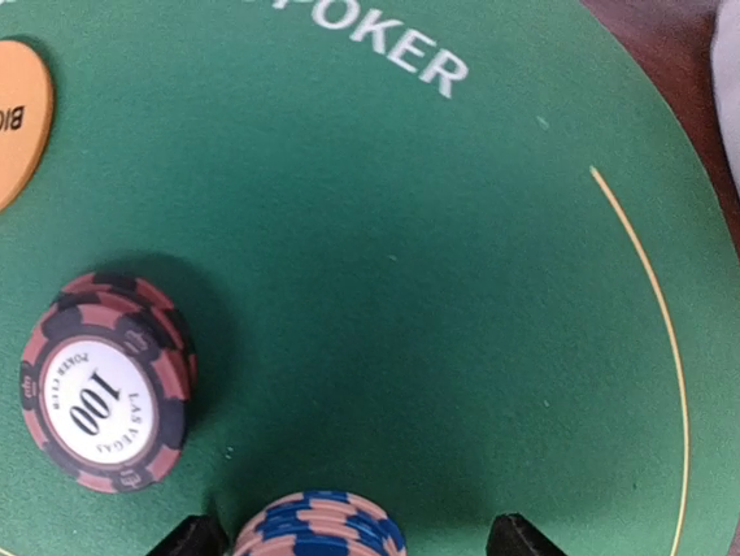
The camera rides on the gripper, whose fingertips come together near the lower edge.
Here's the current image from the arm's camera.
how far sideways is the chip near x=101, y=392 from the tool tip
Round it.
It comes to 5 centimeters to the left.

